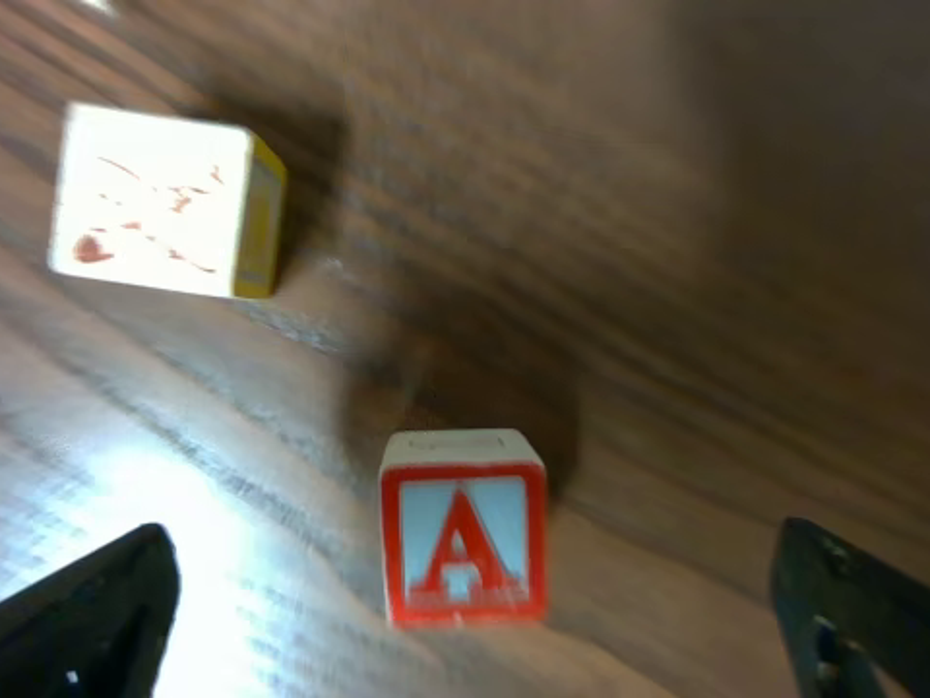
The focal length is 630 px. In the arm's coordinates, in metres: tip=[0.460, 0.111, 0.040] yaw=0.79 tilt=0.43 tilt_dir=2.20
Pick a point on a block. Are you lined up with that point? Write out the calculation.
Block: pixel (460, 475)
Spot straight below the gripper: (453, 541)
Error right in the picture ≈ 0.001 m
Error up in the picture ≈ 0.011 m
Picture right, in the arm's axes = (cos(yaw), sin(yaw)) = (cos(0.79), sin(0.79)) = (0.704, 0.710)
Picture up, in the arm's axes = (-sin(yaw), cos(yaw)) = (-0.710, 0.704)
Move = error right × picture right + error up × picture up = 0.001 × (0.704, 0.710) + 0.011 × (-0.710, 0.704) = (-0.007, 0.008) m
New position = tip + move = (0.460, 0.111) + (-0.007, 0.008) = (0.453, 0.119) m
Distance to move = √((-0.007)² + 0.008²) = 0.011 m
Lined up (within 0.02 m)? 0.011 < 0.02, so yes
